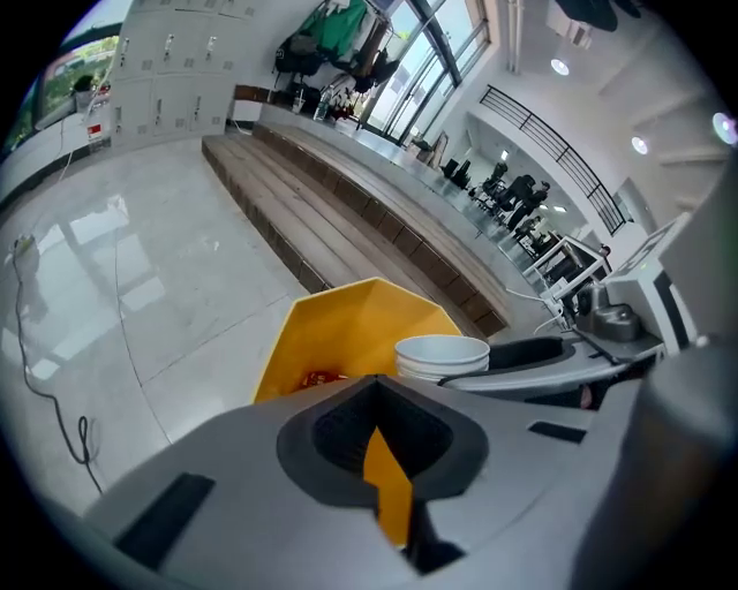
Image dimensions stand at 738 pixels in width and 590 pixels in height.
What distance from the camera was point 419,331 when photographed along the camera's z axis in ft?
0.774

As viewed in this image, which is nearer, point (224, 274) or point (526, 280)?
point (224, 274)

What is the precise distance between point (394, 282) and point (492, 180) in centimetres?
468.8

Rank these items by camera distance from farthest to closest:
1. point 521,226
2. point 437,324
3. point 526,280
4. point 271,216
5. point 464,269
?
point 521,226
point 526,280
point 464,269
point 271,216
point 437,324

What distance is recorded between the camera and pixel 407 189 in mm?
851

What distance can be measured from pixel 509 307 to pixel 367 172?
3.075 ft

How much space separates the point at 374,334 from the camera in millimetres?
261

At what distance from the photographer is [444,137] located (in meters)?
4.007

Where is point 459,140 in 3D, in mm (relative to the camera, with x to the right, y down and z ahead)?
(3087, -5437, 4580)

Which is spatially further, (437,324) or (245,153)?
(245,153)

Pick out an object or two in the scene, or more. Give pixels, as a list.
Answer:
- bin (345, 333)
- cups (441, 355)

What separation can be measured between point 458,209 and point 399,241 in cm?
46.0

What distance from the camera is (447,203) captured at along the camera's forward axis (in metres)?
0.778

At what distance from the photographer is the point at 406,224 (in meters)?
0.594

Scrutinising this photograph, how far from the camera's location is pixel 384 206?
1.989 feet

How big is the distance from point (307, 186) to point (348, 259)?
0.437 m

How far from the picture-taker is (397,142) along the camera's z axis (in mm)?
3644

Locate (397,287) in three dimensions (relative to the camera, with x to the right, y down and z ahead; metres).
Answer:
(0.028, -0.006, 0.193)
